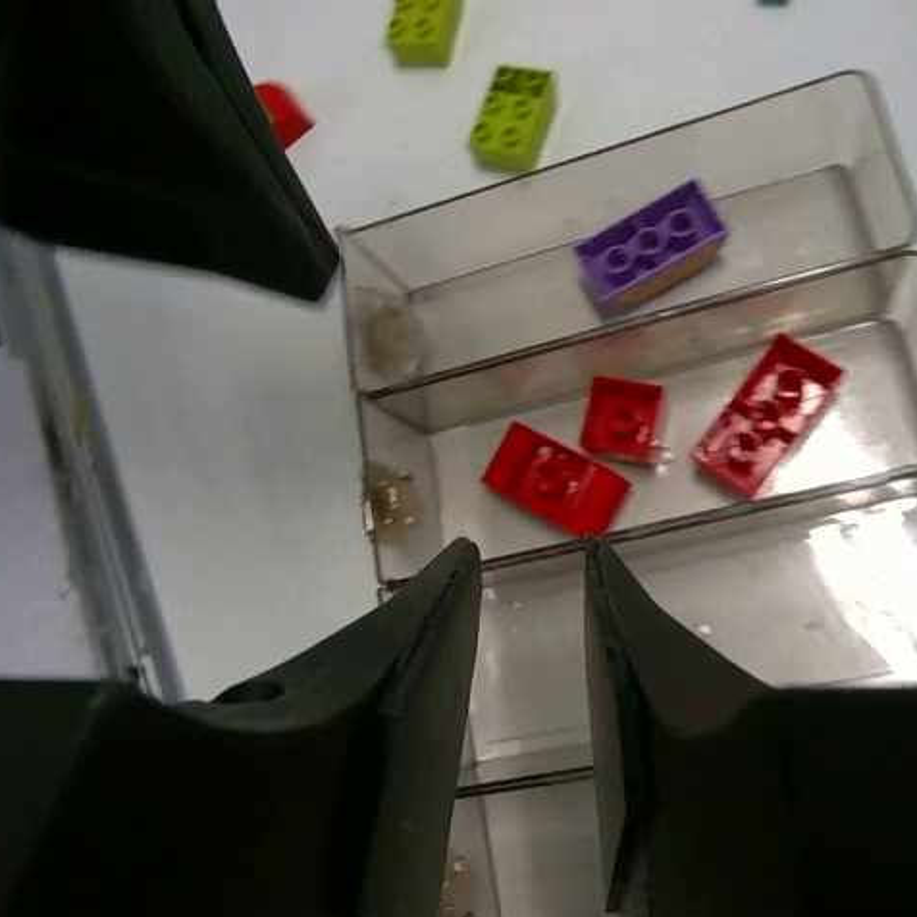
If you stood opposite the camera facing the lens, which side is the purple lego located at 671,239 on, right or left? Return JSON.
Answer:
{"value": "left"}
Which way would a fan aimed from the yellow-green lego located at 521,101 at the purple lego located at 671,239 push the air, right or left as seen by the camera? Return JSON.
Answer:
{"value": "right"}
